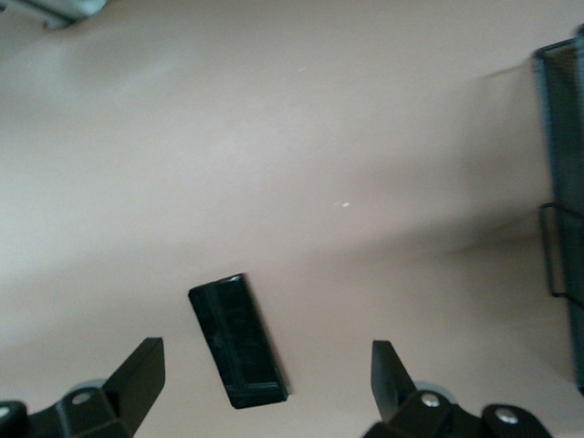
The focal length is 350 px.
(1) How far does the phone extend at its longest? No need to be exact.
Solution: ~161 mm
